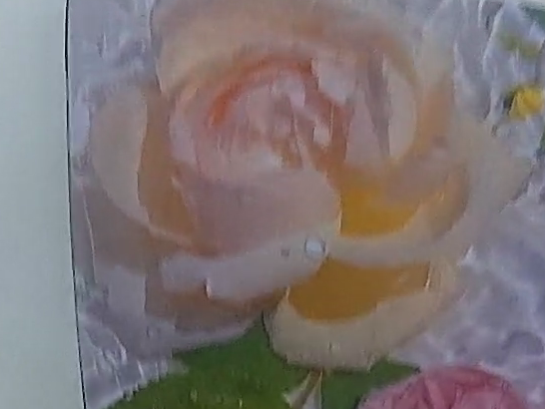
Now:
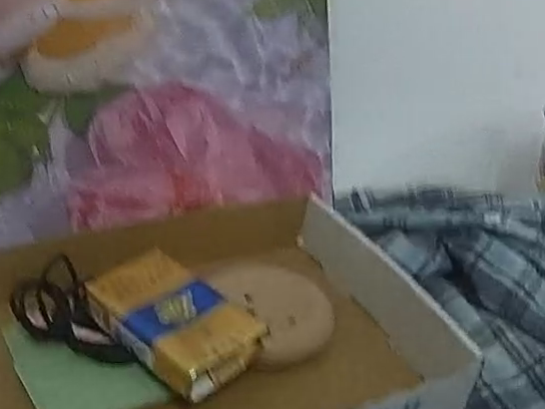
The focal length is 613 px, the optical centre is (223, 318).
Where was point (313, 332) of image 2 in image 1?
out of view
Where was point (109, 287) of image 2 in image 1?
out of view
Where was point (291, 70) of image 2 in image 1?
out of view
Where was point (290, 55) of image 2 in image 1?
out of view
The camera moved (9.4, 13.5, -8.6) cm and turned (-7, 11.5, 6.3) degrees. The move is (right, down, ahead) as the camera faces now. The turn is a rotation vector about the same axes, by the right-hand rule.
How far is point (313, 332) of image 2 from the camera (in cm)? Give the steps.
In image 1: out of view, so can't triangulate
Depth by eye ≈ 33.5 cm
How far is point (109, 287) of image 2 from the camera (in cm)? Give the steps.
In image 1: out of view, so can't triangulate
Depth by eye ≈ 32.0 cm
